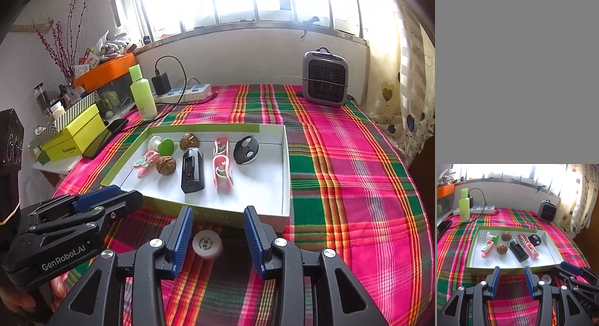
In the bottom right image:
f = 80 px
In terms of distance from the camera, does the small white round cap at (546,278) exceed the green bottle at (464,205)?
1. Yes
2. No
2
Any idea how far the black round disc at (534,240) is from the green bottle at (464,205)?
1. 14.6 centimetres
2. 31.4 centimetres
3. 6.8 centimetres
2
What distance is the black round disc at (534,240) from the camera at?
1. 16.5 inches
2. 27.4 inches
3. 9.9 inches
3
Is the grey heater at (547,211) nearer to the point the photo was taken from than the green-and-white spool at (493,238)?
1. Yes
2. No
2
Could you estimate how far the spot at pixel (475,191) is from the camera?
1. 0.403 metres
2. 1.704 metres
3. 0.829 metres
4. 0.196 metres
1
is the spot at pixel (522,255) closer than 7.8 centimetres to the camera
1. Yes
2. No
2
